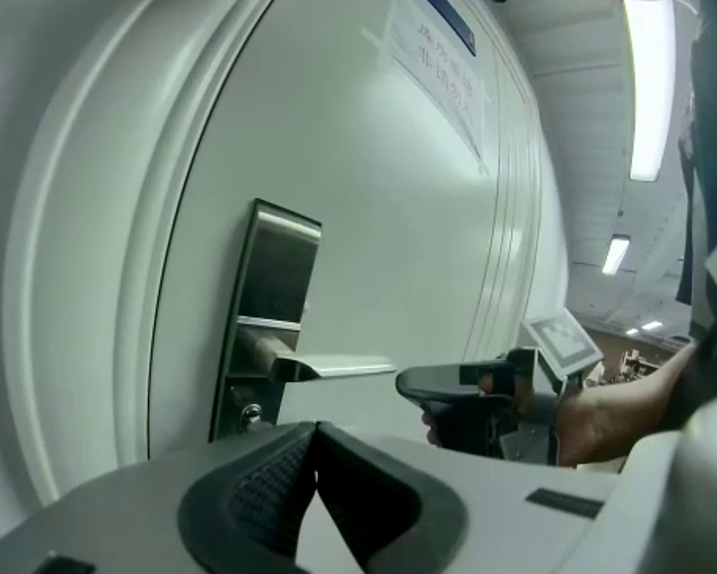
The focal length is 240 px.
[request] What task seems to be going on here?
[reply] Someone seems to be using hand-held grippers to open a door.
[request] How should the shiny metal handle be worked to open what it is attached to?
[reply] Grip it, press down, then push or pull.
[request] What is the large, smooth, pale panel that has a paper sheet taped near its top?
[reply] Door
[request] How far away does the small round keyhole near 252,412 sit from the point where this was shot in centimetres?
[reply] 19.5 centimetres, roughly.
